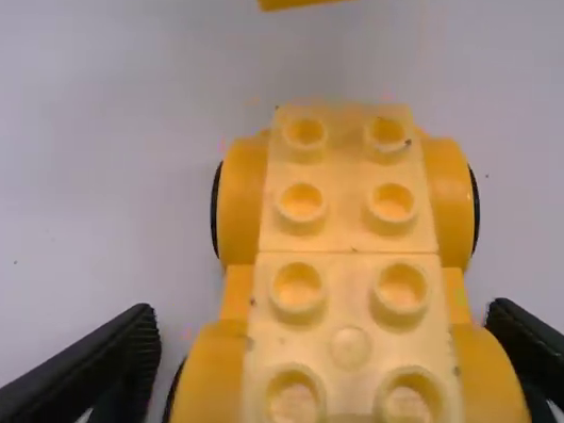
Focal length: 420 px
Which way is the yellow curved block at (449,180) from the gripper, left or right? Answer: right
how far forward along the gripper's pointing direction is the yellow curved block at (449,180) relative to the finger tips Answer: about 0.006 m
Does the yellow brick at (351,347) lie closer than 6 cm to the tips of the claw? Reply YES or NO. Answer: YES
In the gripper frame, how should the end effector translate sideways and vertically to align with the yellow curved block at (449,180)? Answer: right 0.026 m, then up 0.034 m
